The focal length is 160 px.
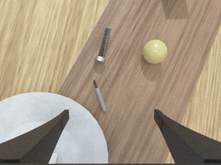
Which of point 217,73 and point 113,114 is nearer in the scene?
point 113,114

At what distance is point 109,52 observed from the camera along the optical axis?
0.906 feet

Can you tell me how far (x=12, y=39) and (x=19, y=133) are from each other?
0.144m

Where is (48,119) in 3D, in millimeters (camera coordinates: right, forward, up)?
(-95, 243, -57)

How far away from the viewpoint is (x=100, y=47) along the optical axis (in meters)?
0.262

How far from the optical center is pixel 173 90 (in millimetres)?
292

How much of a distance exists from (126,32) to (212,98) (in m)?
0.206

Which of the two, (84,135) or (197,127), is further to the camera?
(197,127)

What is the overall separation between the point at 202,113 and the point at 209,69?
0.087m

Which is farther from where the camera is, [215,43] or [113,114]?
[215,43]

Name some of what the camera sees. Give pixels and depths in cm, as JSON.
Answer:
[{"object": "plug", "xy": [100, 97], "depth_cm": 25.9}, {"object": "bolt", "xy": [102, 47], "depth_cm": 26.1}, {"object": "plate", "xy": [43, 108], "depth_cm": 23.8}, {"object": "ball", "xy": [154, 51], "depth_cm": 25.1}]

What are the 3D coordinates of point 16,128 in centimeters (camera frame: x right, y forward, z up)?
(-13.8, 23.5, -6.9)

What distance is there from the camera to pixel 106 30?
265mm

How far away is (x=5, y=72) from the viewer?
0.799 feet

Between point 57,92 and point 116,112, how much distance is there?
10.3cm

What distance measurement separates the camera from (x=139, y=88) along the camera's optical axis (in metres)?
0.280

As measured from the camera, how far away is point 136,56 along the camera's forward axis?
11.22 inches

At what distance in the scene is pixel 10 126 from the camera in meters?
0.231
